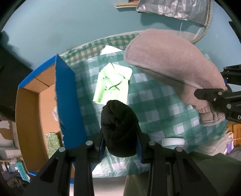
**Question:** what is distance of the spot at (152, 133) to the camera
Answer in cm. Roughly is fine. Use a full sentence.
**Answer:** The z-distance from the camera to the spot at (152, 133) is 23 centimeters.

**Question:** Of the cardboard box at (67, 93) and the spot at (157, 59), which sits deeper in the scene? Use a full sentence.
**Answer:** Checking the cardboard box at (67, 93) against the spot at (157, 59), the farther from the camera turns out to be the cardboard box at (67, 93).

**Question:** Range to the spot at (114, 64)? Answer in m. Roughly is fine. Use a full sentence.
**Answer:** The range from the camera to the spot at (114, 64) is 0.29 meters.

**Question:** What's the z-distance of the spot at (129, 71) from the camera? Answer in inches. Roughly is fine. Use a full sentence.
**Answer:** The range from the camera to the spot at (129, 71) is 11 inches.

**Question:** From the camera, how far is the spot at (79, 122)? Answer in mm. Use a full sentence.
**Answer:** The depth of the spot at (79, 122) is 219 millimeters.

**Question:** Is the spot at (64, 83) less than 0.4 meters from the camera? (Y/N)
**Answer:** Y

